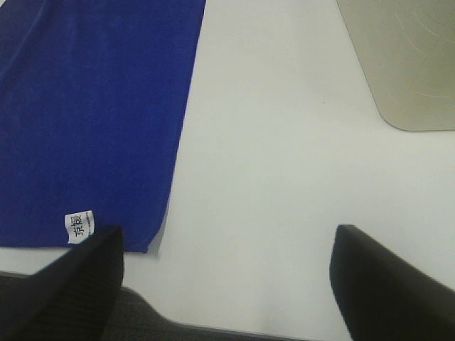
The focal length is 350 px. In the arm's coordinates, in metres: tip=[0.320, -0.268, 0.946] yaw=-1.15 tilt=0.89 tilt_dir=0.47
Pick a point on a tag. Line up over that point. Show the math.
Tag: pixel (79, 227)
Spot straight below the gripper: (236, 320)
Error right in the image ≈ -0.149 m
Error up in the image ≈ 0.082 m
Image right, in the arm's axes = (cos(yaw), sin(yaw)) = (cos(-1.15), sin(-1.15)) = (0.408, -0.913)
Image up, in the arm's axes = (-sin(yaw), cos(yaw)) = (0.913, 0.408)
Move = error right × image right + error up × image up = -0.149 × (0.408, -0.913) + 0.082 × (0.913, 0.408) = (0.014, 0.169) m
Goal = tip + move = (0.320, -0.268) + (0.014, 0.169) = (0.334, -0.099) m
Length of the move = √(0.014² + 0.169²) = 0.170 m
Lined up already (within 0.02 m)? 0.170 ≥ 0.02, so no
